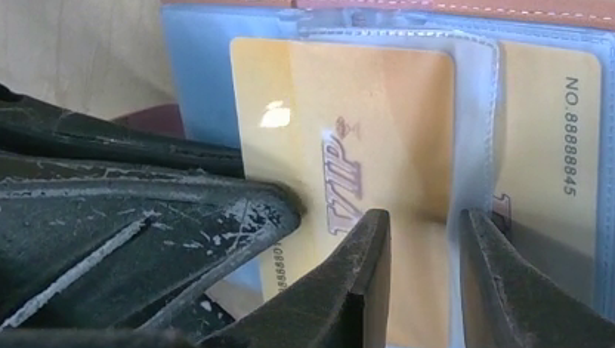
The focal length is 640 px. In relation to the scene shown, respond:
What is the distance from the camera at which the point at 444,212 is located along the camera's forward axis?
14.9 centimetres

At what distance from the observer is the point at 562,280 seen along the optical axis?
0.133 meters

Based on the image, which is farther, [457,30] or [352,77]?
[352,77]

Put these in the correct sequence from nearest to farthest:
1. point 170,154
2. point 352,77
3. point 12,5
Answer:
1. point 352,77
2. point 170,154
3. point 12,5

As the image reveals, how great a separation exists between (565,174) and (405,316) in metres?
0.068

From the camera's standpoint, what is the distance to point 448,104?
136 mm

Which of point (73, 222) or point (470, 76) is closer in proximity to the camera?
point (470, 76)

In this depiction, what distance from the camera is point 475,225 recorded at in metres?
0.126

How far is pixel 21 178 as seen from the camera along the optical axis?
0.510ft

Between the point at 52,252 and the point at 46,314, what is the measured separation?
0.019 meters

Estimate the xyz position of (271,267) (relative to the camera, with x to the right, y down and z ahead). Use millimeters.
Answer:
(-9, 26, 187)

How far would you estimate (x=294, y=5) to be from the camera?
0.165 metres

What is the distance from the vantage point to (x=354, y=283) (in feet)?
0.323

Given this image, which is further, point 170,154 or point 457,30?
point 170,154

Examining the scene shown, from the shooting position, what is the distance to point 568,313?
8.0 cm

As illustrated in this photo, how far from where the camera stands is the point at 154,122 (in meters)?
0.232

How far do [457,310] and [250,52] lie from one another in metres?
0.084

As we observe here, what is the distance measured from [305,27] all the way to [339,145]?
0.099 ft

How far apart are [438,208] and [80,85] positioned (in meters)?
0.190

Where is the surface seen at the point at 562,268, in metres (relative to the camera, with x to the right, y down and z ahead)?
(0.055, 0.021, 0.132)

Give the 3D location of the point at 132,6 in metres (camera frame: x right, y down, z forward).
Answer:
(-0.059, -0.058, 0.234)

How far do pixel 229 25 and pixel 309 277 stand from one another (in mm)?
97

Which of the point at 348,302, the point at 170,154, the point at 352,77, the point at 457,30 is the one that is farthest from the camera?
the point at 170,154
